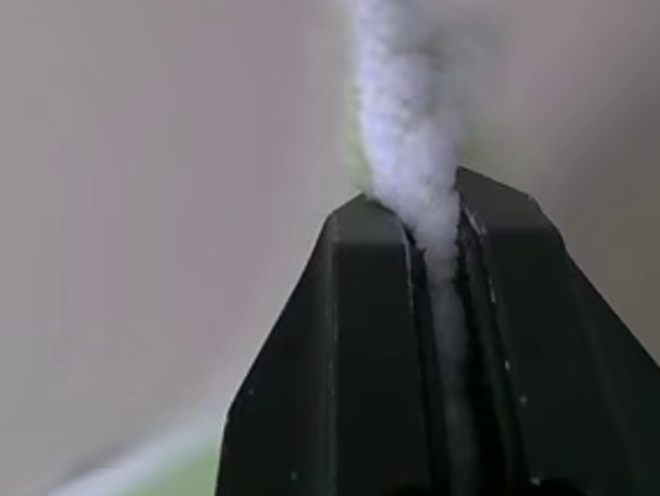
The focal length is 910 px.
what's the real distance the point at (308,319) to the point at (550,259)
In centimetres, please. Just the number.
2.0
Guess how far the point at (326,250) is from the lens. In centimetres, please. Just the number.
7.6
Is the point at (631,446) set back farther from the camera than the point at (430,123)?
No.
how far away is the point at (550,259) from the camera in this shot
In centimetres, please. Just the number.
7.3
How far into the scene is the point at (338,296), counting from the camera? In centimetres, please. Just the number.
7.1
Judging from the image, how far is the point at (631,446) from the point at (338,296)? In centimetres, please. Just the number.
2.3
Quick one: depth of the point at (358,273)? In centimetres, please. Just the number.
7.3
